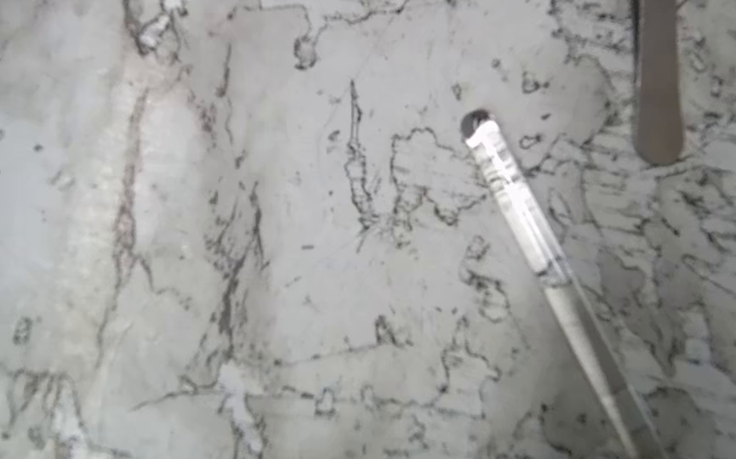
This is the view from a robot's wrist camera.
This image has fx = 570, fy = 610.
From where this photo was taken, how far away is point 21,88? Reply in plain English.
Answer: Point 21,88 sits about 4.2 in away.
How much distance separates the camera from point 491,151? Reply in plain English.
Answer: It's about 4.3 in away.
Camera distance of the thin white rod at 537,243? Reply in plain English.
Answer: About 4.3 in from the camera.
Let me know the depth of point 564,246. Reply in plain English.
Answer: About 4.3 in.
